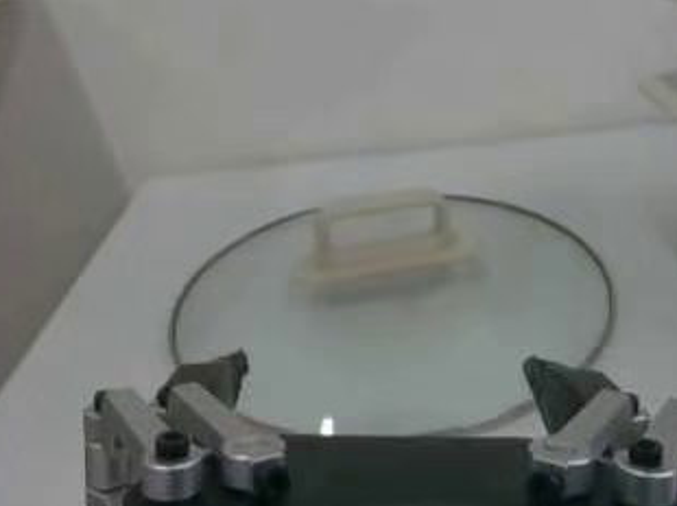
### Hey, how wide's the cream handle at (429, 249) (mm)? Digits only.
51

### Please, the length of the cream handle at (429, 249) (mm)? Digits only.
86

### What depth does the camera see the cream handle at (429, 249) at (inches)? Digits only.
18.0

